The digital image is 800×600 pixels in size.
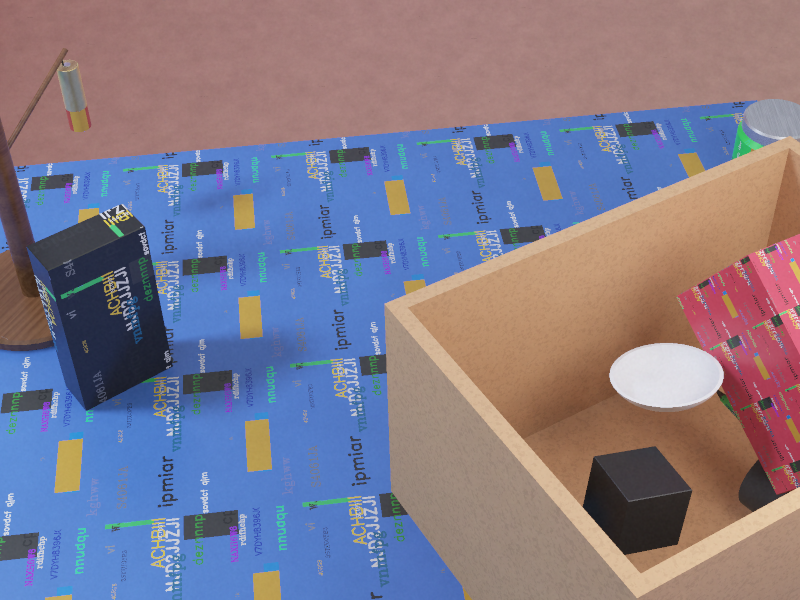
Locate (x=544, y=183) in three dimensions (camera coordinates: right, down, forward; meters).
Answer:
(0.159, -0.128, 1.414)

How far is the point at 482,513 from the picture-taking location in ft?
3.068

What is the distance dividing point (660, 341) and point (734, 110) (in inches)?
18.08

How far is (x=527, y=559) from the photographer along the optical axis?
892 mm

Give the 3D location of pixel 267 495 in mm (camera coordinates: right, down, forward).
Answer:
(-114, 168, 1104)

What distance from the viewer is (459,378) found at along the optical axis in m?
0.898

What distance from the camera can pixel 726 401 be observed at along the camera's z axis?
1054 mm

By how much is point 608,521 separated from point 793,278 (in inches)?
9.10

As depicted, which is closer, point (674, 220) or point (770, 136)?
point (674, 220)

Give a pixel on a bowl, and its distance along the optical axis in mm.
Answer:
(666, 376), 1028 mm

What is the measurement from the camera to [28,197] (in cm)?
141.2

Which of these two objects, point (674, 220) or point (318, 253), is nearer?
point (674, 220)

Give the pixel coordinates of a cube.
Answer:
(637, 499)

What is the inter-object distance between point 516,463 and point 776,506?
6.54 inches

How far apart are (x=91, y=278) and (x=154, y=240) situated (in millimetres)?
264

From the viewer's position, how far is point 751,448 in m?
1.128

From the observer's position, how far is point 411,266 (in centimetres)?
131.7

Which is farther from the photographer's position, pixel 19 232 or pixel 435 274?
pixel 435 274

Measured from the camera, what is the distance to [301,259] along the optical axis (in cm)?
132.8
